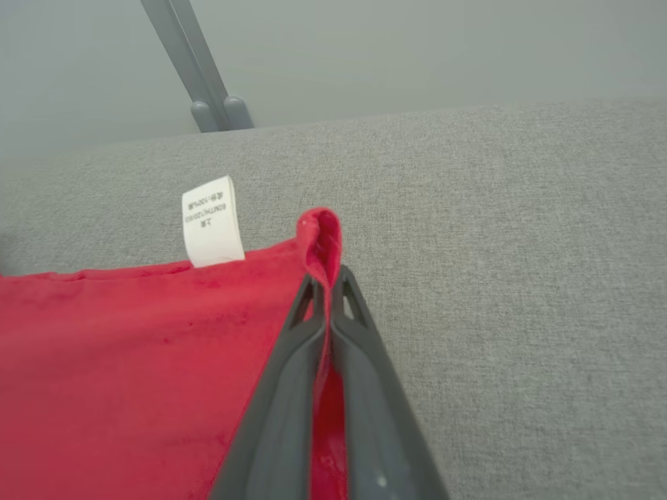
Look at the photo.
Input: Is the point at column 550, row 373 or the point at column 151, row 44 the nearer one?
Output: point at column 550, row 373
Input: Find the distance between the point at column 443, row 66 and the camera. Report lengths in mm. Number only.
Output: 554
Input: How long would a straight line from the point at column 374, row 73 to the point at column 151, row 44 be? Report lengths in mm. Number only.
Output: 375
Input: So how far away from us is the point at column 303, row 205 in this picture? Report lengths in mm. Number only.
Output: 232
